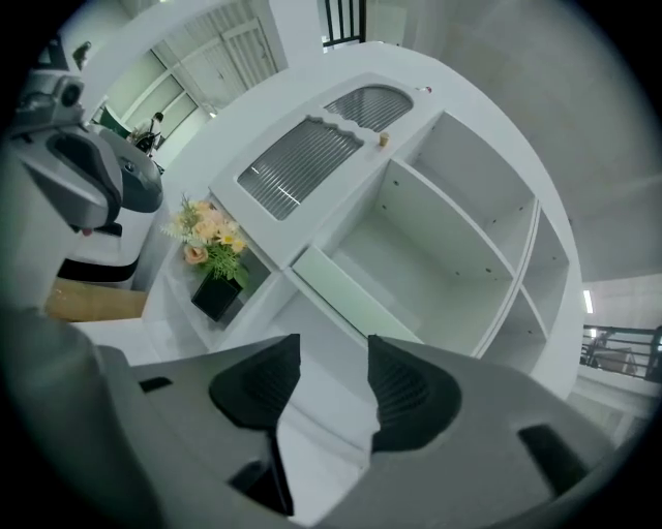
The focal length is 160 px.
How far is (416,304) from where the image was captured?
0.47m

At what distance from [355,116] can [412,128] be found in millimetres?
141

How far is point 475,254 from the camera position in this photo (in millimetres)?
301

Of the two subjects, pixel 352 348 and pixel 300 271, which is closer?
pixel 300 271

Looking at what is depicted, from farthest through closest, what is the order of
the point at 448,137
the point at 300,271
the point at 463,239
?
the point at 448,137
the point at 463,239
the point at 300,271

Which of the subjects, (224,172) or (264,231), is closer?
(264,231)

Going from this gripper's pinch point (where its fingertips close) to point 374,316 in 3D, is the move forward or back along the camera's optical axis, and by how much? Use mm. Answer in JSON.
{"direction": "forward", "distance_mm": 136}

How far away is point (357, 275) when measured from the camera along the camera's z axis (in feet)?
1.62

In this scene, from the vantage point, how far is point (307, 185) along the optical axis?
28.5 centimetres

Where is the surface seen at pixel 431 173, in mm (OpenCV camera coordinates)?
(400, -354, 516)

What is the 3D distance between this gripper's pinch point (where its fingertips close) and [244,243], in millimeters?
213

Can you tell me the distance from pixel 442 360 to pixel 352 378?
0.55 metres

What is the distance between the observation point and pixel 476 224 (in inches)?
9.93

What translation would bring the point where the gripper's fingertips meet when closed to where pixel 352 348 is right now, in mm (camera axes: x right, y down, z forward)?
(72, 237, 366)

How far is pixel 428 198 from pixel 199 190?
1.762 ft

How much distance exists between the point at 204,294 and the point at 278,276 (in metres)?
0.23

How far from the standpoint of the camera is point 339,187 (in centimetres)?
27.3

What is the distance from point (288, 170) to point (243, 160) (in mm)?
130

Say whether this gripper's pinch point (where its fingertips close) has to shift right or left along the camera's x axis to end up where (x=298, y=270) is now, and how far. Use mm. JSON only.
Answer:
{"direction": "left", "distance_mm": 52}

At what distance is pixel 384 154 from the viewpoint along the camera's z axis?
0.27 m

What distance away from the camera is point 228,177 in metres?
0.30

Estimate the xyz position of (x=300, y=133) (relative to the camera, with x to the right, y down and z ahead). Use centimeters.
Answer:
(-7.7, -30.7, 31.1)

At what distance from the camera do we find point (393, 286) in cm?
48.0

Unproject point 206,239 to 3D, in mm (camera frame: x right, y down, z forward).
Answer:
(-201, -35, 209)

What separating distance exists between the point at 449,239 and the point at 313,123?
449 millimetres

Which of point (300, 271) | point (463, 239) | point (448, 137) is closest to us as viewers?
point (300, 271)

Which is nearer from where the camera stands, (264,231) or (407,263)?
(264,231)
